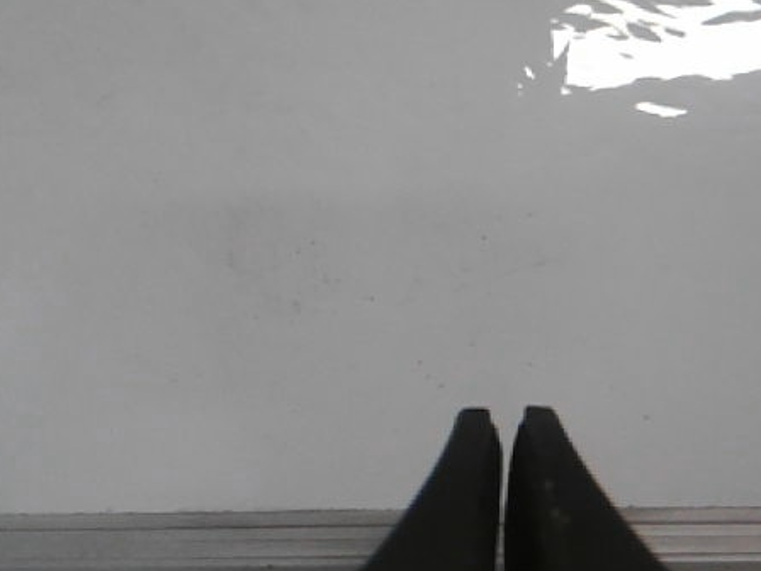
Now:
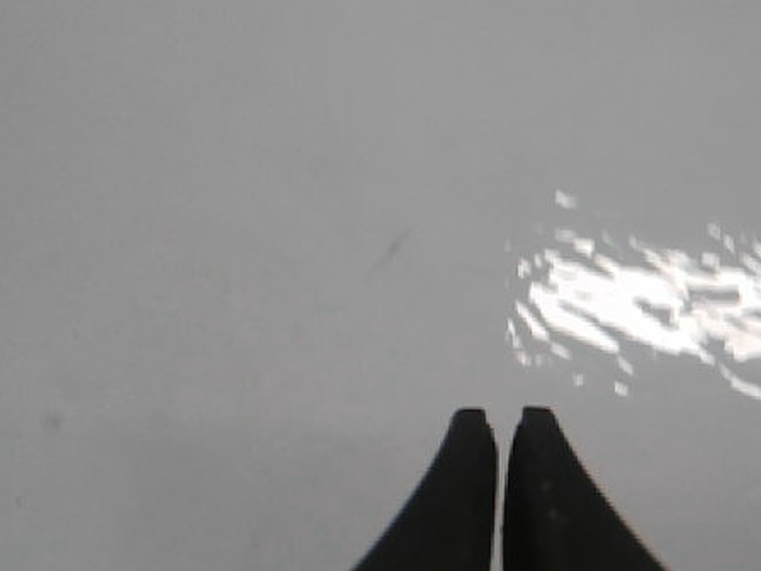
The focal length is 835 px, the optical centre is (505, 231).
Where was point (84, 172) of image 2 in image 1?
out of view
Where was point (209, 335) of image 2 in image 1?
[154, 9]
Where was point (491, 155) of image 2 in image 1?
out of view
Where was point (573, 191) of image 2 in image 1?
out of view
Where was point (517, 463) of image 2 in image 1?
on the gripper
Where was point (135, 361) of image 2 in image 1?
[74, 46]
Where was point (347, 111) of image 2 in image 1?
out of view
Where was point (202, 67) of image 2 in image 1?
out of view
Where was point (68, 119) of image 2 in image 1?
out of view
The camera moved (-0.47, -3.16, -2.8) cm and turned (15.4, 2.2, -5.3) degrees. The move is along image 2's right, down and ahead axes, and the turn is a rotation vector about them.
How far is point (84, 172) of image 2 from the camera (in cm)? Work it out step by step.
In image 1: out of view, so can't triangulate
Depth by eye: about 23.2 cm
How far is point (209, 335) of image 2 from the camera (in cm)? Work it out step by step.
In image 1: (154, 9)
Lens distortion: small
Without the rotation = (154, 9) rotated by (-15.4, -2.2, 5.3) degrees = (142, 205)
Disparity in y = 205 - 335 = -130 px
Pixels from centre = 205 - 231 = -26 px
Depth = (focal length * move down - pixels from centre * move ahead) / disparity = (835 * (-3.16) - (-26) * (-2.8)) / (-130) = (-2638.6 - 72.8) / (-130) = -2711.4 / (-130) = 20.9 cm
